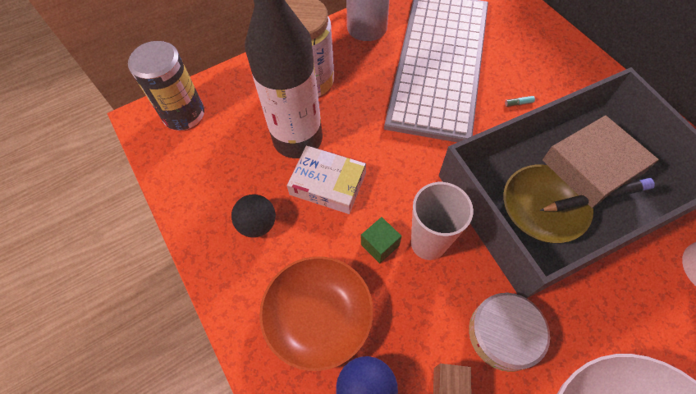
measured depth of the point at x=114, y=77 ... 0.802 metres
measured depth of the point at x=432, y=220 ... 0.572 metres
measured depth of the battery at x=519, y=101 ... 0.677 metres
